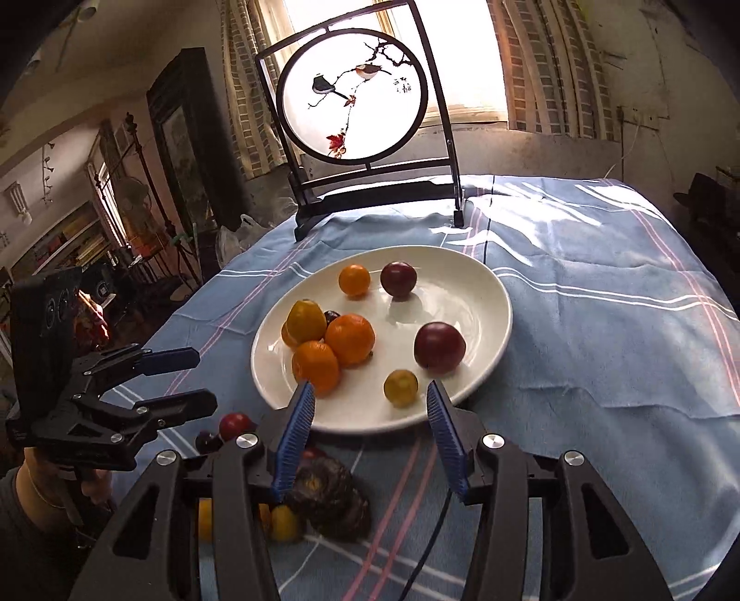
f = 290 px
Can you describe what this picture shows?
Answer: Black gripper jaws reach toward a white plate of orange, yellow and dark red fruit on a cloth-covered table, with more produce beside it, another gripper at the left and a bright window behind.
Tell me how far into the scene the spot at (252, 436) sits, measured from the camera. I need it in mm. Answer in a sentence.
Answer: The spot at (252, 436) has a depth from the camera of 76 mm.
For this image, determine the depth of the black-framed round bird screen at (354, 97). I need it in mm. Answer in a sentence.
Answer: From where the picture was taken, the black-framed round bird screen at (354, 97) is about 428 mm away.
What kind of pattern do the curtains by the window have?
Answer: Rows of small rectangles
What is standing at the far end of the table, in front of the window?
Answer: It is a round decorative screen in a dark frame, painted with birds on a branch.
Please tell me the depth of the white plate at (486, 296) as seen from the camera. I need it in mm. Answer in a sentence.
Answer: The distance between the lens and the white plate at (486, 296) is 264 mm.
